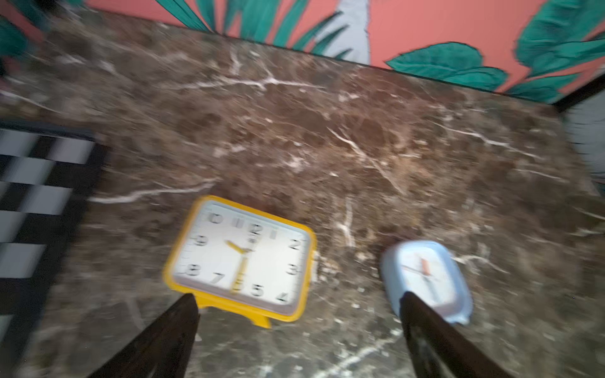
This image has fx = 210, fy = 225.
- The yellow square alarm seen at (241,259) on the left side of the tool? Answer yes or no.
- Yes
- how much further forward from the gripper tips to the yellow square alarm seen at (241,259)
- Projected onto the approach axis, the distance from the fingertips to the yellow square alarm seen at (241,259) comes to 11.5 centimeters.
